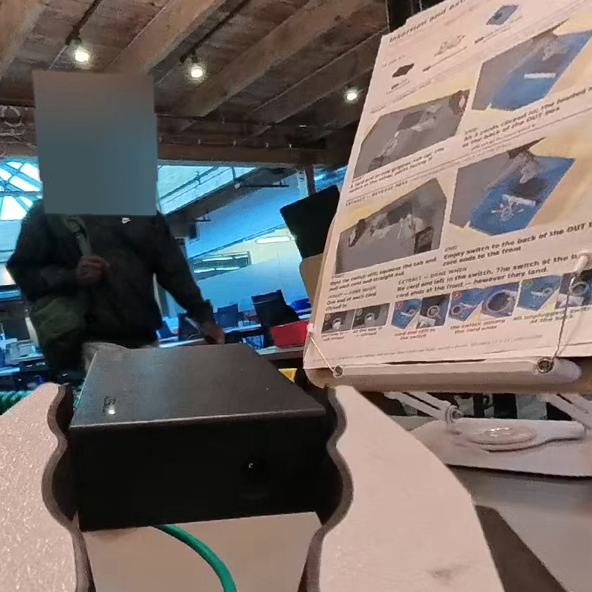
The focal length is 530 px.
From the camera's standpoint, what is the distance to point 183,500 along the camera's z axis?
0.11 metres

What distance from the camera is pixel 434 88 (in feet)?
2.20

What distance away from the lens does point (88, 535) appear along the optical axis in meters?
0.44

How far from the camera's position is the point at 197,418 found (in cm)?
10.5

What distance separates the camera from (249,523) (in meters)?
0.43

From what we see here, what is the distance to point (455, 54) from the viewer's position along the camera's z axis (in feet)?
2.20

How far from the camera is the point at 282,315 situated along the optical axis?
16.108ft

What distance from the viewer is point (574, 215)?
484mm
